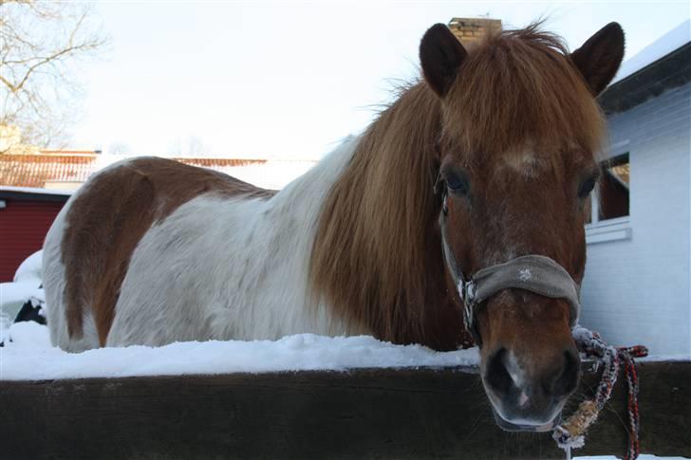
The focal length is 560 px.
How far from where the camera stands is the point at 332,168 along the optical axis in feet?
8.70

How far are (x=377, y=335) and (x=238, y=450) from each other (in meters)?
0.88

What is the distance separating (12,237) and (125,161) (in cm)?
1602

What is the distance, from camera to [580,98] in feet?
5.69

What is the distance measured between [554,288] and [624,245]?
717 cm

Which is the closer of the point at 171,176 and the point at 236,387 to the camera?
the point at 236,387

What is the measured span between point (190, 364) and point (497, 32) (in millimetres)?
1521

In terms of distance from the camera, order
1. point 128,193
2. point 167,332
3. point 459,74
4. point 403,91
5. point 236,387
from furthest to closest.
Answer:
point 128,193 → point 167,332 → point 403,91 → point 459,74 → point 236,387

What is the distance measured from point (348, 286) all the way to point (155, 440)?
1.01m

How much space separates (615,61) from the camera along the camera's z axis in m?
1.98

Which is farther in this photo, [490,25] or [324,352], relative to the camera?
[490,25]

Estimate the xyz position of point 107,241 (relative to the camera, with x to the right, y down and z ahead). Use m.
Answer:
(-1.66, 0.08, 3.94)

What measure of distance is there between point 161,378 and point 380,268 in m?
0.95

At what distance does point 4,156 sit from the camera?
66.6 ft

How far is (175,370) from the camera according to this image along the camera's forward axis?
1.38 metres

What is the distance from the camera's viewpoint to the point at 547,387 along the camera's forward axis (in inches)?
48.9

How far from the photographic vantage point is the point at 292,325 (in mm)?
2371

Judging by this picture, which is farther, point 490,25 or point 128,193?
point 128,193

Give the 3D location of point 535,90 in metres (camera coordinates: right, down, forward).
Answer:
(0.56, -0.41, 1.65)

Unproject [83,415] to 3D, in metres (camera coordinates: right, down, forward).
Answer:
(-0.64, 0.45, 1.37)

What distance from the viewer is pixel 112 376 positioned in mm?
1390

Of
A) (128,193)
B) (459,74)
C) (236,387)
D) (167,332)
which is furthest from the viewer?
(128,193)

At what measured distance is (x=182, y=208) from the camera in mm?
3672
